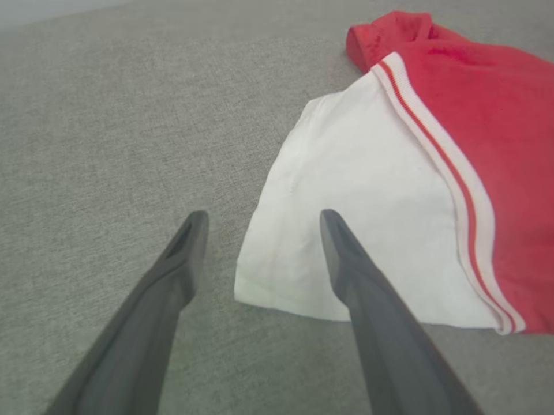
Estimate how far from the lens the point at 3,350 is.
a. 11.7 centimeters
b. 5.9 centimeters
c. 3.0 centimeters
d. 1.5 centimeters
a.
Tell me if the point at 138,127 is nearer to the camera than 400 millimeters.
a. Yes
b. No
a.
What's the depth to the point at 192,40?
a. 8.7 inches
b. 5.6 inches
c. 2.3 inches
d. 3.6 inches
a.
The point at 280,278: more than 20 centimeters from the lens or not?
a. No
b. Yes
a.
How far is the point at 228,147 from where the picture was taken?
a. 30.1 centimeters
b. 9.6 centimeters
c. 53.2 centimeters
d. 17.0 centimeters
d.
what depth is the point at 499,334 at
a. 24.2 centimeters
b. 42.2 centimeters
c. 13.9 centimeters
c.
